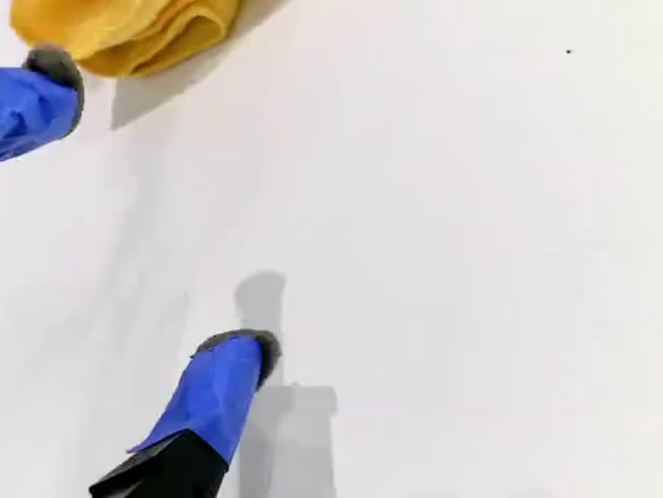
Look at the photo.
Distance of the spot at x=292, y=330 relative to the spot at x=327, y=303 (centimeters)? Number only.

1.3

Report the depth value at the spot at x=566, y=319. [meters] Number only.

0.126

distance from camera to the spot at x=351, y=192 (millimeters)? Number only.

179

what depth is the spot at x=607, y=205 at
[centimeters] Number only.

13.1

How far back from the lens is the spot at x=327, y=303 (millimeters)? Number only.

166

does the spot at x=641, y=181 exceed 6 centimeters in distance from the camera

Yes

